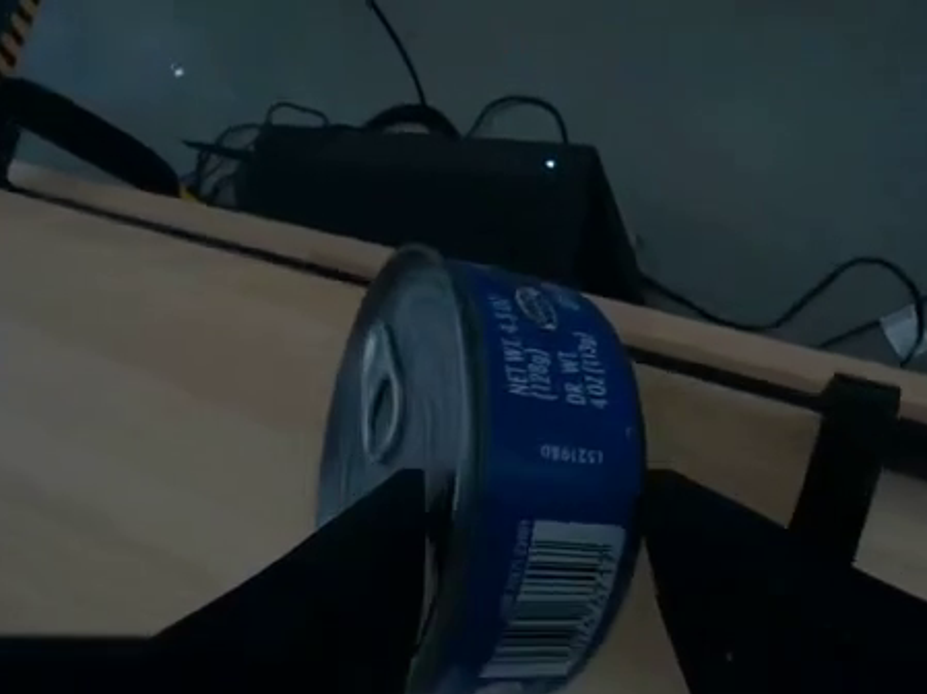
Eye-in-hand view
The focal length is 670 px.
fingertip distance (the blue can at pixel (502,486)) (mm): 16
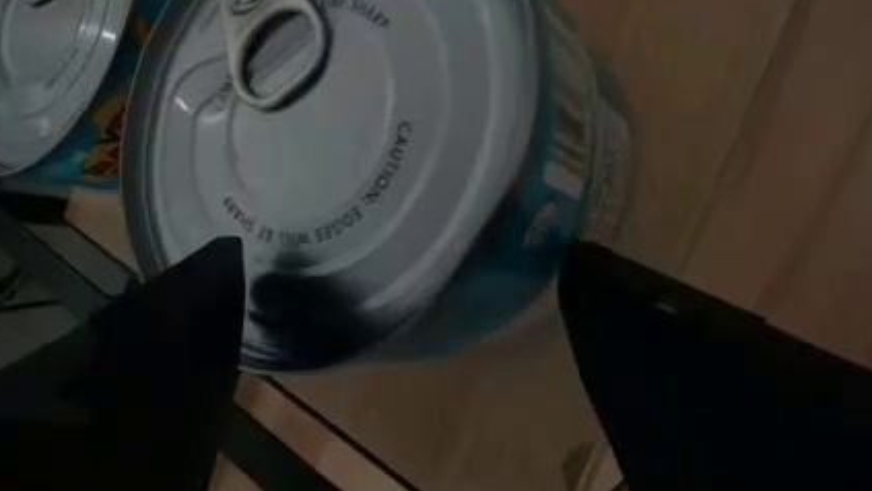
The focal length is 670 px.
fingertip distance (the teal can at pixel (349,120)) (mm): 28
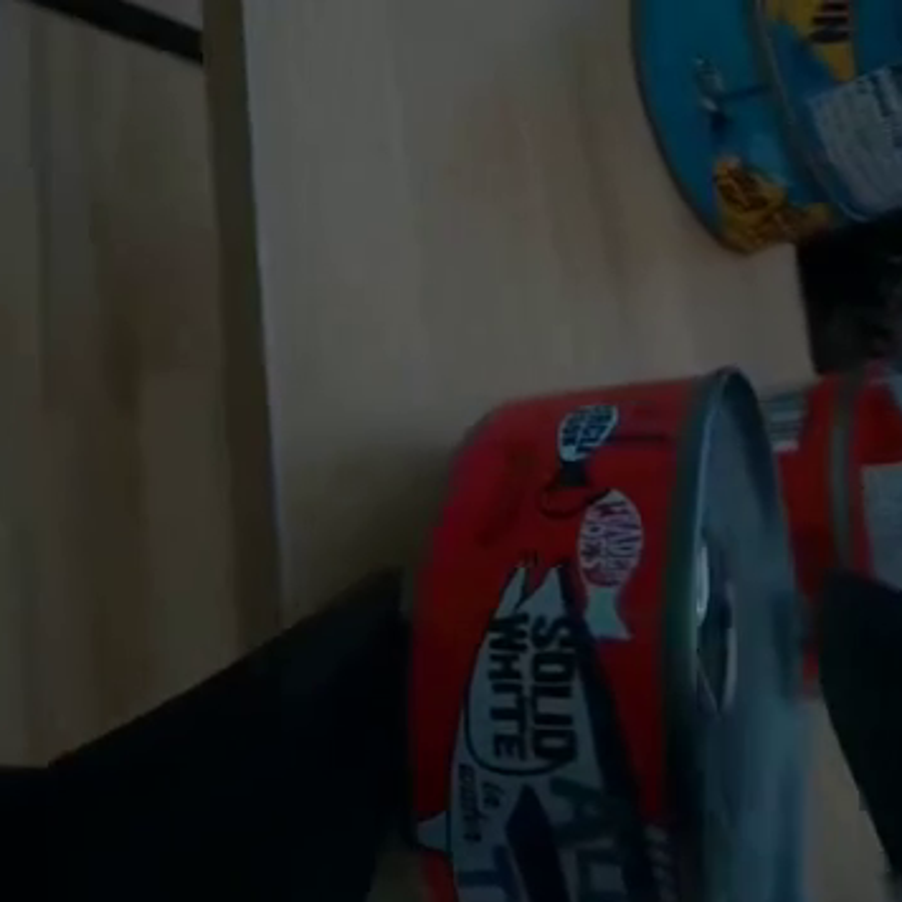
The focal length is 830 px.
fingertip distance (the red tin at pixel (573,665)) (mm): 26
